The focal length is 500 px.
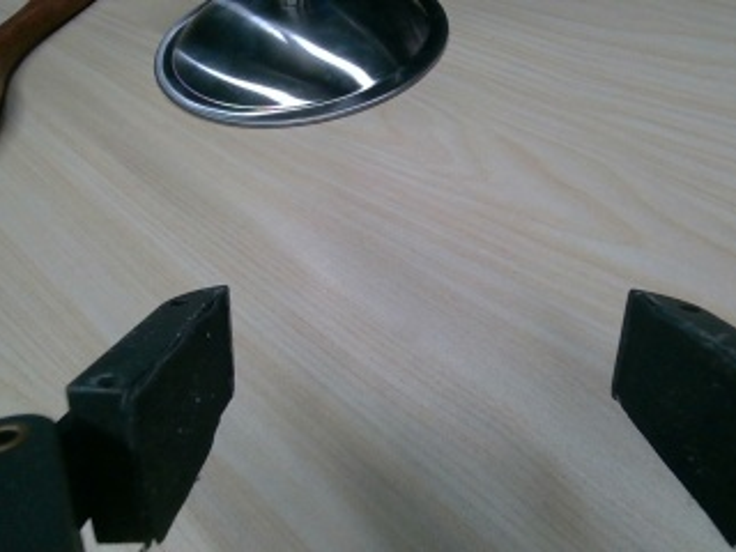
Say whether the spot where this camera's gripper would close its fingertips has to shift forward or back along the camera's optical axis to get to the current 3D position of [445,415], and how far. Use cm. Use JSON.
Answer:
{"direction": "forward", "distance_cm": 2.1}

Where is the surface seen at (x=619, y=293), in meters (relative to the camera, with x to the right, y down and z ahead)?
(0.076, 0.005, 0.150)

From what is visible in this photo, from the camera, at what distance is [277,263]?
0.557 feet

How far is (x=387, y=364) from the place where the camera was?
14.4 cm

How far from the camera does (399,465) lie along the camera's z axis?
127mm

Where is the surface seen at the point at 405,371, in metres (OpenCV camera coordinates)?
(0.011, 0.027, 0.142)

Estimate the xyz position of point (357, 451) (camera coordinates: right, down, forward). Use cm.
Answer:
(-0.3, 4.6, 13.0)

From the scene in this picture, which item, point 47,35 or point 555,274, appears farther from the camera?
point 47,35

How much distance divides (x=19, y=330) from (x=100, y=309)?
0.03m

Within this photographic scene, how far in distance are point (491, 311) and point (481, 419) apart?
0.111 ft

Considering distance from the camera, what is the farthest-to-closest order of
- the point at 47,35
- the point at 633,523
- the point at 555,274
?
the point at 47,35 > the point at 555,274 > the point at 633,523

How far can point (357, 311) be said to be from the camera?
0.15 m

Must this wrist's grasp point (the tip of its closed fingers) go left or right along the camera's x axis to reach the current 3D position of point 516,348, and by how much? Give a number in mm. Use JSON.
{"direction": "right", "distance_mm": 32}

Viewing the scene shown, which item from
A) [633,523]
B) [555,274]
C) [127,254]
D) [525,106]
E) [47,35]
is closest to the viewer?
[633,523]

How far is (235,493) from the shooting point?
0.416ft

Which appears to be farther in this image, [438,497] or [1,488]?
[438,497]

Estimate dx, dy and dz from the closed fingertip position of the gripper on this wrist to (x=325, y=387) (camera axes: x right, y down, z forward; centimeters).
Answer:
(-2.2, 2.5, 2.9)

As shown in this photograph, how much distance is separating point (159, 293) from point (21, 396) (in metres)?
0.05

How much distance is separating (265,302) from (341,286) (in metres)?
0.03

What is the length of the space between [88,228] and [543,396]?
0.555ft

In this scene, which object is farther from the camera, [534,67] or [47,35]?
[47,35]

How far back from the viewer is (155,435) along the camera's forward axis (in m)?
0.07

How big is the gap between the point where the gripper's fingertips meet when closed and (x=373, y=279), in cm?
5.0

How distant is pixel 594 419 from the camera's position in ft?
0.42

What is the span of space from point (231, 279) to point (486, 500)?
10.3cm

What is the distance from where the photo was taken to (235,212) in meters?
0.19

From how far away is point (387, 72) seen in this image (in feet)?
0.74
